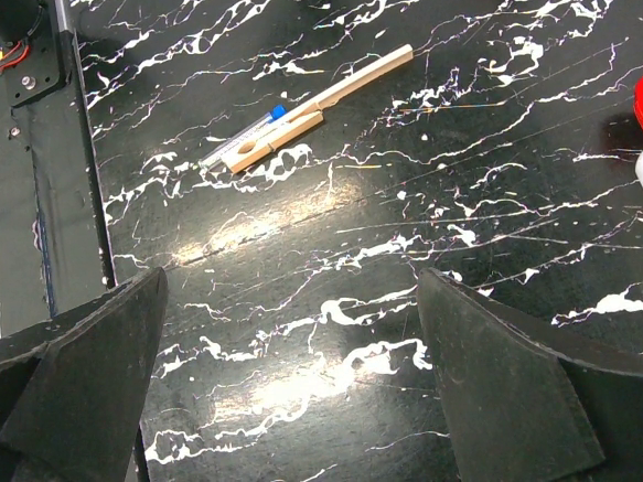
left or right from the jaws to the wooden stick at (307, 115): right
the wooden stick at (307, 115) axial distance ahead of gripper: 210 millimetres
